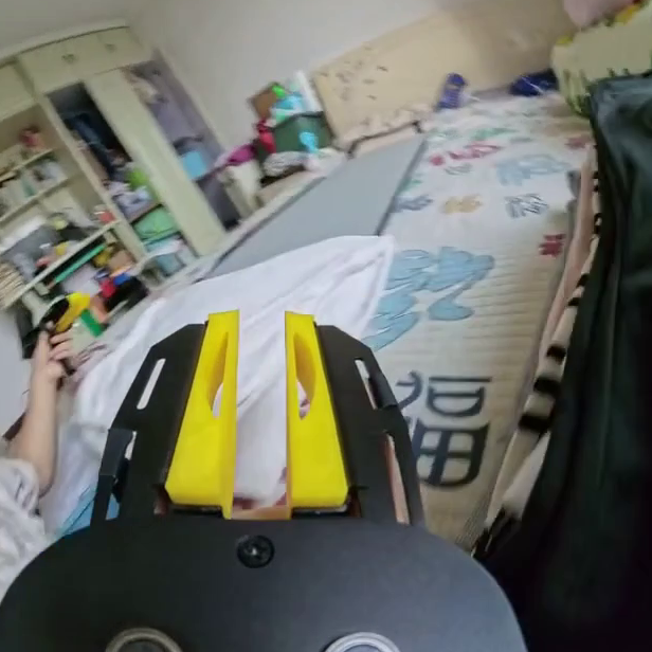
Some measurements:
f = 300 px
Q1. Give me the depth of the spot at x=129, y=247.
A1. 292.0 centimetres

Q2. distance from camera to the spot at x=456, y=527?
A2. 18.1 centimetres

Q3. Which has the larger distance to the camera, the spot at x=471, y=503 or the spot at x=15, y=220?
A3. the spot at x=15, y=220

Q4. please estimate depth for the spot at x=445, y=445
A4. 24.0 centimetres

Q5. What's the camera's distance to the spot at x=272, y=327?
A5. 42.0 centimetres

